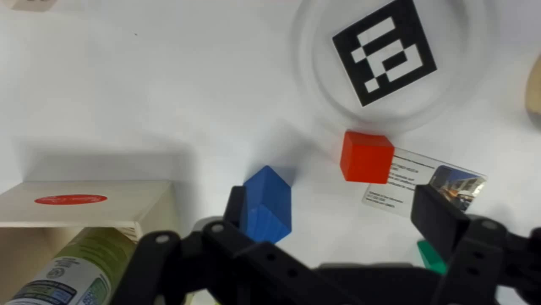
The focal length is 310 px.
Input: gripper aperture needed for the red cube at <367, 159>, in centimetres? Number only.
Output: 3.6
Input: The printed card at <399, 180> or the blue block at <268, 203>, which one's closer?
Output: blue block
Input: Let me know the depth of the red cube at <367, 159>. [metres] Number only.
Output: 0.213
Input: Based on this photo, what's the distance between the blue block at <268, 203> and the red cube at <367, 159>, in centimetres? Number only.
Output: 7.4
